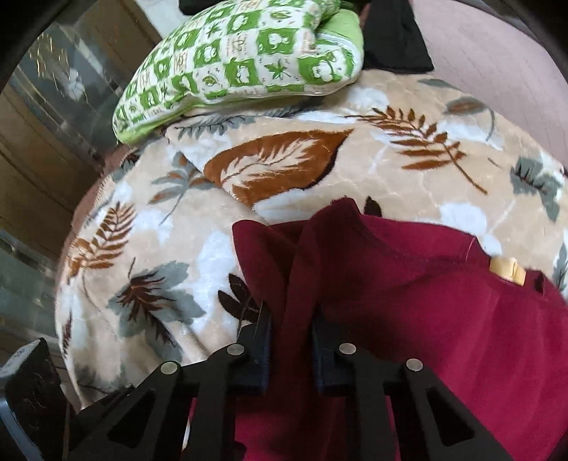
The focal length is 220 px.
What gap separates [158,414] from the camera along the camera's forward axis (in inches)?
1.70

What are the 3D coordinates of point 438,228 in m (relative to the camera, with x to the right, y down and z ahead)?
(0.112, -0.017, 0.132)

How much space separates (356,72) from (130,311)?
1.228ft

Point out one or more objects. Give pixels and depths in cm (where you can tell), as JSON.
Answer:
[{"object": "black cloth", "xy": [394, 35]}, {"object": "green-and-white patterned pillow", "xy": [241, 53]}, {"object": "red garment", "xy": [426, 312], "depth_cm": 10.4}, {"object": "yellow tag", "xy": [506, 270]}]

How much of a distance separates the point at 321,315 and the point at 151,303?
178mm

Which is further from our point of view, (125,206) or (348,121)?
(125,206)

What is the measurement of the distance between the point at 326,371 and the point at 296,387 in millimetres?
42

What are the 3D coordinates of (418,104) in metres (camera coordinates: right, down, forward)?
(0.171, -0.190, 0.196)

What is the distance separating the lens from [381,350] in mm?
103

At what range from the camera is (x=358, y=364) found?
6.6 cm

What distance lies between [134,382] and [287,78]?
14.39 inches

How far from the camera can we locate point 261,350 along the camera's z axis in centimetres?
7.8

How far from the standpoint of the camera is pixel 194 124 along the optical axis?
0.295 m

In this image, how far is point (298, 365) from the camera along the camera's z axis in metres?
0.098

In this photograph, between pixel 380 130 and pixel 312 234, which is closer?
pixel 312 234

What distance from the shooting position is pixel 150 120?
280 millimetres

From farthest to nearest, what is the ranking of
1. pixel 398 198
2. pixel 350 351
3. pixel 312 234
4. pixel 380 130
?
pixel 380 130 → pixel 398 198 → pixel 312 234 → pixel 350 351

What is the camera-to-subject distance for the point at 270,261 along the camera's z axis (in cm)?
13.0
